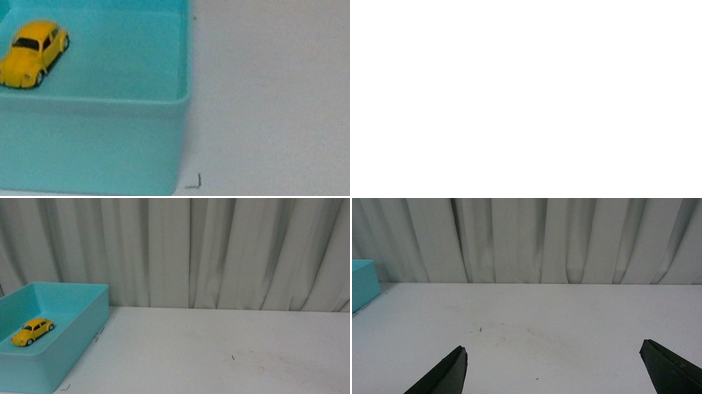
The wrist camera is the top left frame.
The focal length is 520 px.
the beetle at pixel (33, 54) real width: 4.5 centimetres
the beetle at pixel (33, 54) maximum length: 8.4 centimetres
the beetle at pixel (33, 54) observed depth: 51.2 centimetres
